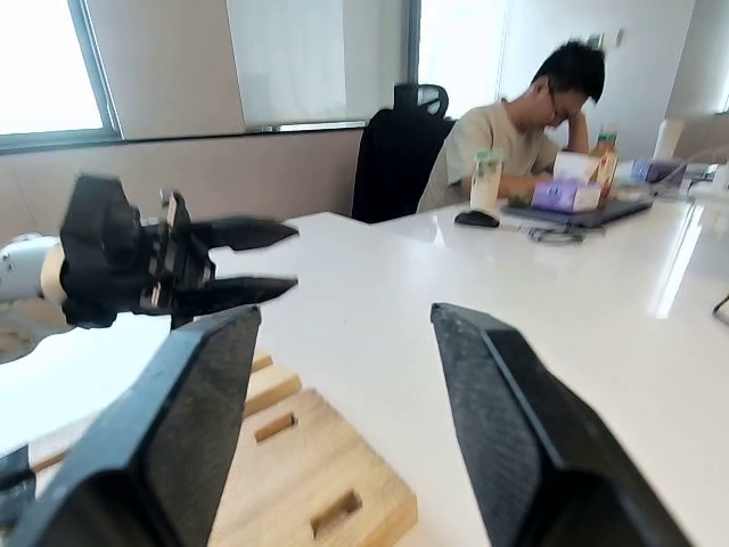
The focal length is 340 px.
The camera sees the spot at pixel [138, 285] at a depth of 9 inches.
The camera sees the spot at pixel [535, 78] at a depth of 44 inches.
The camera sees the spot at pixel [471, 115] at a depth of 46 inches.
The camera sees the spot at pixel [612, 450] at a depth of 2 inches.
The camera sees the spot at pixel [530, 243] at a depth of 29 inches.
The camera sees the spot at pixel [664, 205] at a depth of 37 inches.
